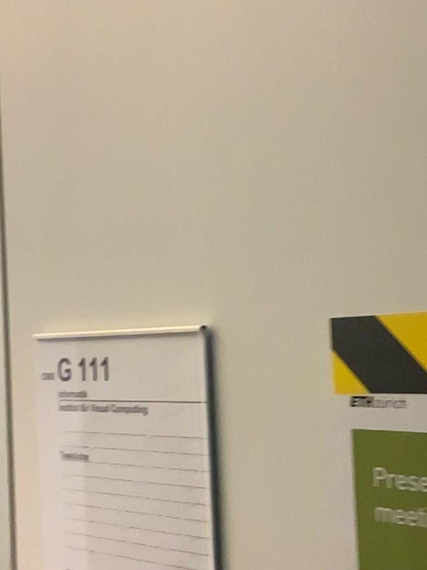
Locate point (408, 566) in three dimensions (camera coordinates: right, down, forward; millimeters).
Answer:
(118, 170, 588)

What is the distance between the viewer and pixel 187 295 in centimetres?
73

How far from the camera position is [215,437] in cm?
71

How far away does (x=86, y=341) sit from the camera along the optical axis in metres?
0.81

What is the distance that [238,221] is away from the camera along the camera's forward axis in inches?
27.2

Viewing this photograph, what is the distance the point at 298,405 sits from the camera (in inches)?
25.7

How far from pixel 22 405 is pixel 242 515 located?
0.91ft

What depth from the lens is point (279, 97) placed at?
661mm

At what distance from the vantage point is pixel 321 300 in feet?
2.09

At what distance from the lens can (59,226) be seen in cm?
84

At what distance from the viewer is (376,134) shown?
23.9 inches

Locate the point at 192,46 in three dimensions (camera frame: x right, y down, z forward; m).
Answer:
(-0.02, -0.17, 0.72)

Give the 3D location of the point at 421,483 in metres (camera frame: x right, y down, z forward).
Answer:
(0.13, 0.12, 0.58)
